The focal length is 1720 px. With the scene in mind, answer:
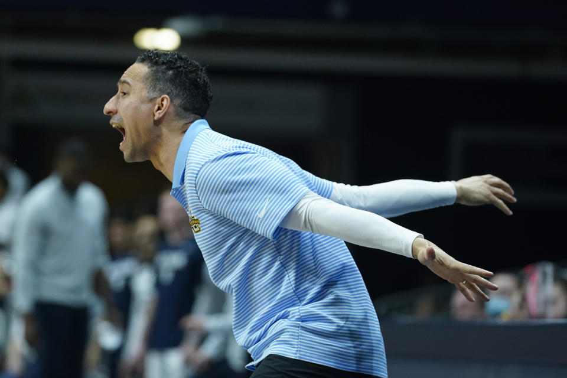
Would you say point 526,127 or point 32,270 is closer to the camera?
point 32,270

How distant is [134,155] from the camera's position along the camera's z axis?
17.5ft

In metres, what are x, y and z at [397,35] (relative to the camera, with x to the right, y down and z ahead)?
(1.20, -1.62, 18.16)

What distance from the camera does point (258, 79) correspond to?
20703 millimetres

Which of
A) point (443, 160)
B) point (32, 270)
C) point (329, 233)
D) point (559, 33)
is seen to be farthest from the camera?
point (443, 160)

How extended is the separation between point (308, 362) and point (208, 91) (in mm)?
1099

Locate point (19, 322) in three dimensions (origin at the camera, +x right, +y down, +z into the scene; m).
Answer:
(-2.24, 1.13, 14.61)

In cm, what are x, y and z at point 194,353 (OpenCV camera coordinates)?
(-65, 119, 1251)

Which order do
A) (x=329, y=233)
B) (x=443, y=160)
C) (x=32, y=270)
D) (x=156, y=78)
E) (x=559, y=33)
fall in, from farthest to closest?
(x=443, y=160)
(x=559, y=33)
(x=32, y=270)
(x=156, y=78)
(x=329, y=233)

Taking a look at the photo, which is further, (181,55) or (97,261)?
(97,261)

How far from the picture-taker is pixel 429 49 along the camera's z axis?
19328 mm

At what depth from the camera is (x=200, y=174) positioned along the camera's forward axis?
4.63 metres

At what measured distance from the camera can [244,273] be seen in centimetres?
484

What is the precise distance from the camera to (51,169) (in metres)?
21.7

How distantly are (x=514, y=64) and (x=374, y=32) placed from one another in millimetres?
2223

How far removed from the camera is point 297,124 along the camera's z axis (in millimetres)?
20969

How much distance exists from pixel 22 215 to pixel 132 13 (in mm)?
4670

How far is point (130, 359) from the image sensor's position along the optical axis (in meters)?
14.5

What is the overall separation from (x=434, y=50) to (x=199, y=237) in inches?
579

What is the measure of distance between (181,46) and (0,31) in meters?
1.98

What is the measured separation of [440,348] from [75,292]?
221 inches

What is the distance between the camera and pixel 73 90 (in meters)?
20.5
